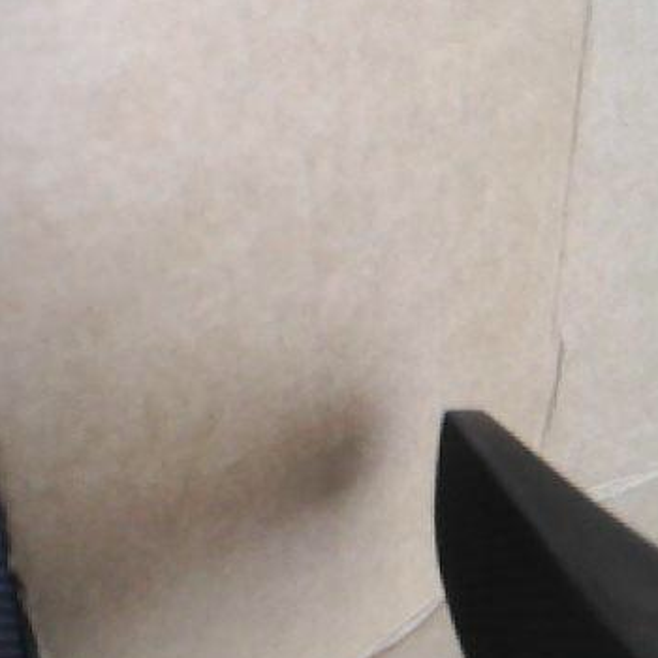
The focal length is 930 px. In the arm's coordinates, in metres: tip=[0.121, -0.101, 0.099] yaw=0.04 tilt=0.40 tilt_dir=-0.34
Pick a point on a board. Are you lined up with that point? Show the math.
Board: at (237, 179)
Spot straight below the gripper: (228, 466)
Offset right in the image ~ 0.005 m
Offset up in the image ~ 0.039 m
Image right, in the arm's axes = (cos(yaw), sin(yaw)) = (cos(0.04), sin(0.04)) = (0.999, 0.040)
Image up, in the arm's axes = (-sin(yaw), cos(yaw)) = (-0.040, 0.999)
Move = offset right * image right + offset up * image up = 0.005 * (0.999, 0.040) + 0.039 * (-0.040, 0.999) = (0.003, 0.039) m
New position = tip + move = (0.121, -0.101) + (0.003, 0.039) = (0.124, -0.062) m
Distance to move = sqrt(0.003**2 + 0.039**2) = 0.039 m
Lined up (within 0.02 m)? 0.039 >= 0.02, so no
